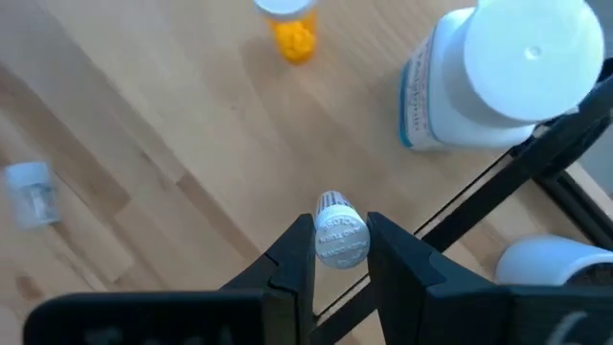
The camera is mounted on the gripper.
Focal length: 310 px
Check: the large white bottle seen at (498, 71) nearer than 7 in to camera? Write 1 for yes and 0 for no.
1
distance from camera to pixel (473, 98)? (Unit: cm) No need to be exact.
Roughly 9 cm.
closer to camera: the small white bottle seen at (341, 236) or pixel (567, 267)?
The nearer one is the small white bottle seen at (341, 236).
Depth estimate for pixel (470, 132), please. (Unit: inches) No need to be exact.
Close to 4 in.
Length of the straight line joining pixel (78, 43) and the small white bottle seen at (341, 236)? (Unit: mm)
I'd say 188 mm.
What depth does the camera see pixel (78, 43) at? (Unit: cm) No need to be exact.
Estimated at 17 cm.
